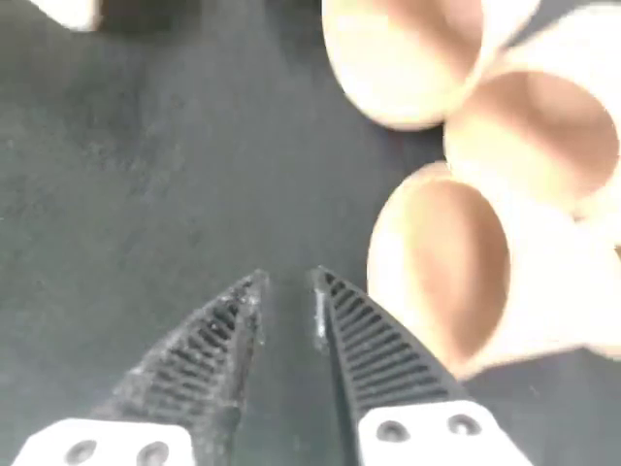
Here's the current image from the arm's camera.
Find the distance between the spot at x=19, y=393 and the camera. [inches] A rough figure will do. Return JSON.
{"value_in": 6}
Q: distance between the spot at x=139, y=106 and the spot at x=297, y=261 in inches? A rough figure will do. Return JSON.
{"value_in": 4}
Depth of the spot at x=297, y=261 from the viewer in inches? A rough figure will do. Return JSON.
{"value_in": 8}
